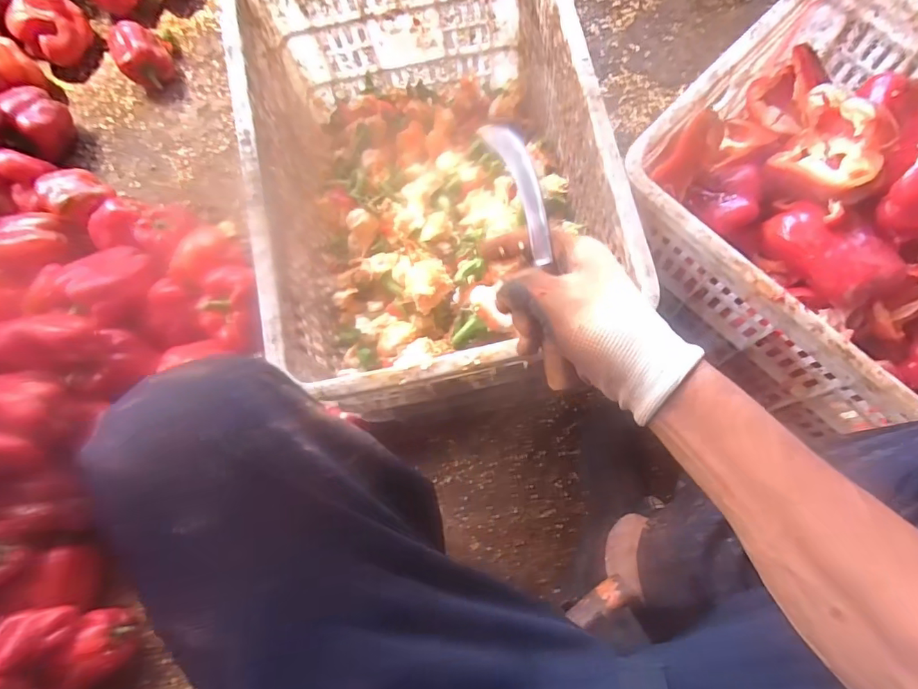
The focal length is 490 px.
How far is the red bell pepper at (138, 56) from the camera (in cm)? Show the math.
Endpoints: (109, 28), (176, 82)
Physical size: about 14.6 cm
Size in the image = sqrt((176 - 109)^2 + (82 - 28)^2) = 86 px
Distance = focal length * physical size / size in the image = 490 * 14.6 / 86 = 83.2 cm
